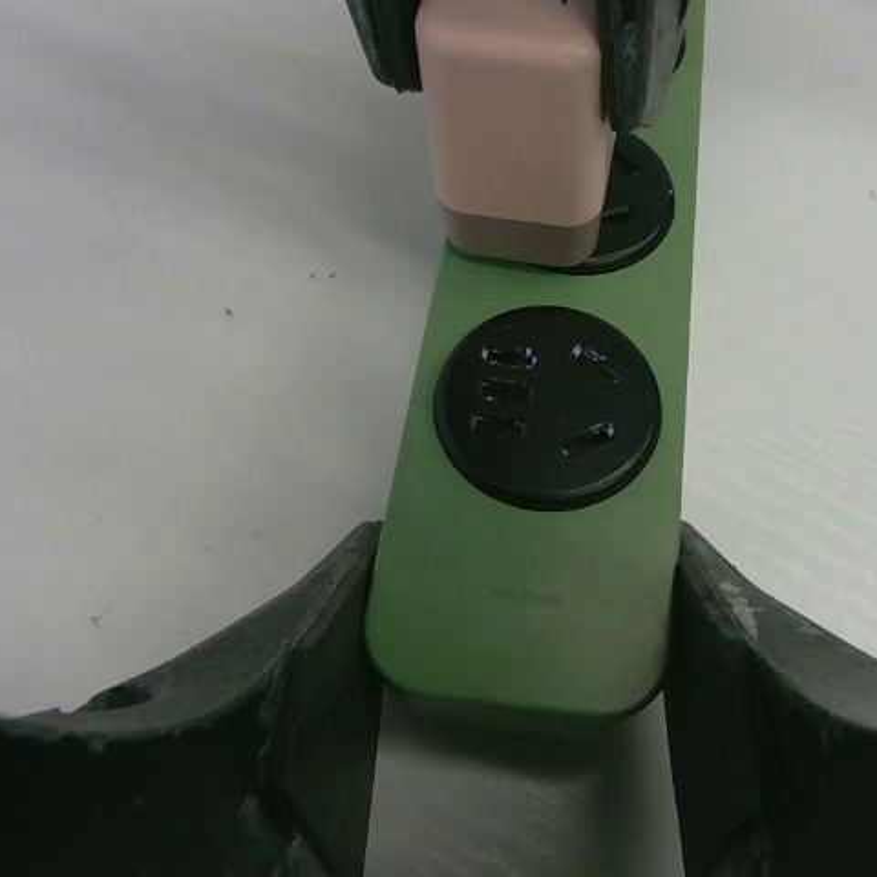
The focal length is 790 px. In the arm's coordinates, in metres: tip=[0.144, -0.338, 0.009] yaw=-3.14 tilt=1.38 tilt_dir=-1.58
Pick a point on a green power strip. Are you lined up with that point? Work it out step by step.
Green power strip: at (517, 616)
Going straight down, the gripper lands at: (528, 539)
Gap right in the picture ≈ -0.002 m
Gap up in the picture ≈ -0.023 m
Picture right, in the arm's axes = (cos(yaw), sin(yaw)) = (cos(-3.14), sin(-3.14)) = (-1.000, -0.002)
Picture up, in the arm's axes = (-sin(yaw), cos(yaw)) = (0.002, -1.000)
Move = gap right × picture right + gap up × picture up = -0.002 × (-1.000, -0.002) + (-0.023) × (0.002, -1.000) = (0.002, 0.023) m
Goal = tip + move = (0.144, -0.338) + (0.002, 0.023) = (0.146, -0.315) m
Distance to move = √(0.002² + 0.023²) = 0.023 m
Lined up (within 0.02 m)? 0.023 ≥ 0.02, so no
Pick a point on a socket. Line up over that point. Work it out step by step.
Socket: at (545, 388)
Going straight down, the gripper lands at: (528, 539)
Gap right in the picture ≈ 0.002 m
Gap up in the picture ≈ 0.012 m
Picture right, in the arm's axes = (cos(yaw), sin(yaw)) = (cos(-3.14), sin(-3.14)) = (-1.000, -0.002)
Picture up, in the arm's axes = (-sin(yaw), cos(yaw)) = (0.002, -1.000)
Move = gap right × picture right + gap up × picture up = 0.002 × (-1.000, -0.002) + 0.012 × (0.002, -1.000) = (-0.002, -0.012) m
Goal = tip + move = (0.144, -0.338) + (-0.002, -0.012) = (0.142, -0.350) m
Distance to move = √((-0.002)² + (-0.012)²) = 0.012 m
Lined up before the move (within 0.02 m)? 0.012 < 0.02, so yes
